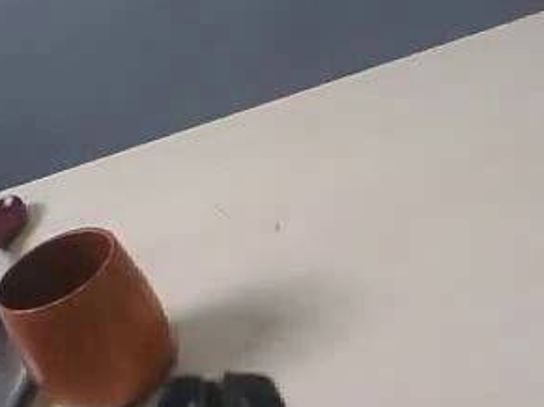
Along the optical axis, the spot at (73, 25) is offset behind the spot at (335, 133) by 11.8 in.
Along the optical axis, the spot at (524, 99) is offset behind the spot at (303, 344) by 4.7 in.
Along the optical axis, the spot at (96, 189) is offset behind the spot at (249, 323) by 8.1 in.
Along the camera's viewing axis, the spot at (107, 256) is 18.5 in out.
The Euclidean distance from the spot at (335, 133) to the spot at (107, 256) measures 8.6 in.
